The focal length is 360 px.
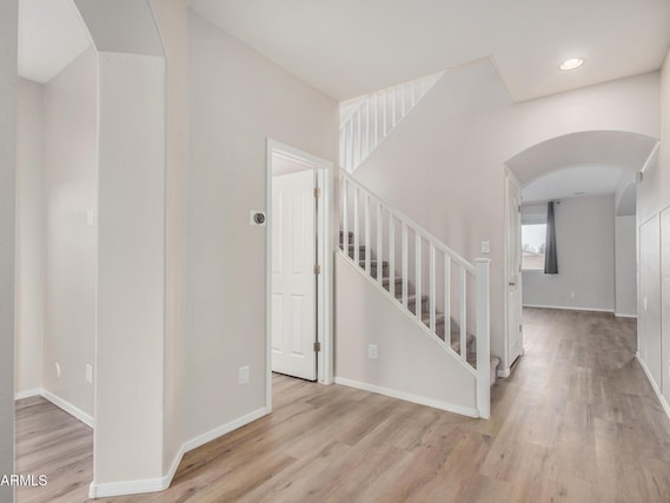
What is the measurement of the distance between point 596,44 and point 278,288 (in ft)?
10.8

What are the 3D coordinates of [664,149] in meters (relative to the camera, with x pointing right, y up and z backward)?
(2.56, 0.79, -2.76)

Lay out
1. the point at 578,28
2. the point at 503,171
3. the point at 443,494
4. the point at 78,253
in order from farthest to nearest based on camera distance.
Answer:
1. the point at 503,171
2. the point at 78,253
3. the point at 578,28
4. the point at 443,494

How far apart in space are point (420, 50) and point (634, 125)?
1901mm

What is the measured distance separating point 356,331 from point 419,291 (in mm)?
731

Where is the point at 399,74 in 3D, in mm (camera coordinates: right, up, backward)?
(560, 1522, -3097)

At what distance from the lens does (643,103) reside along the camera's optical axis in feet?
9.55

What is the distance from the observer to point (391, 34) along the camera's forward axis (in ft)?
8.26

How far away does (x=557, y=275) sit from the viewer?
8.53m

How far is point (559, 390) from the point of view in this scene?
10.7 ft

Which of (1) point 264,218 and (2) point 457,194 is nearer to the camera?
(1) point 264,218

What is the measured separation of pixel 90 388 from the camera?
2678mm

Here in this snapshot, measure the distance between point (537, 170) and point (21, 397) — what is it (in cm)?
546

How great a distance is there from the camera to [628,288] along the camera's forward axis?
24.3 feet

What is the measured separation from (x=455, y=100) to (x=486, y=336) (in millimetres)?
2518

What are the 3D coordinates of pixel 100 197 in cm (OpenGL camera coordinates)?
(-118, 27, -183)

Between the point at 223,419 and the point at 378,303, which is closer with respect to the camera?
the point at 223,419

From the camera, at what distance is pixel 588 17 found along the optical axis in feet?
7.42

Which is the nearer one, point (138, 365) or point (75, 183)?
point (138, 365)

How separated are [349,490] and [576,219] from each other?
8717mm

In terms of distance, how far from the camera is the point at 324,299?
11.3 feet

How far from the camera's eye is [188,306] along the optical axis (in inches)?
89.2

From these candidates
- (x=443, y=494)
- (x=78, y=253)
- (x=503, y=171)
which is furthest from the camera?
(x=503, y=171)
